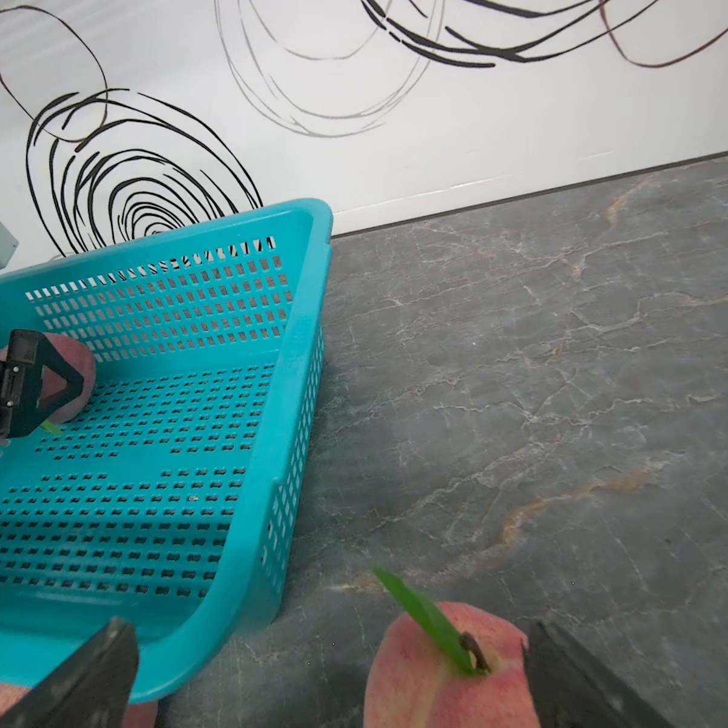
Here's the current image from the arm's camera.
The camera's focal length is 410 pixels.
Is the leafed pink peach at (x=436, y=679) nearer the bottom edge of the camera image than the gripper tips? yes
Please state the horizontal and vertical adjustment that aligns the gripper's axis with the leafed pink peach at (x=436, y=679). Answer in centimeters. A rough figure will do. right by 3 cm, down by 5 cm
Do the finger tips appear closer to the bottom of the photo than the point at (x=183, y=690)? no
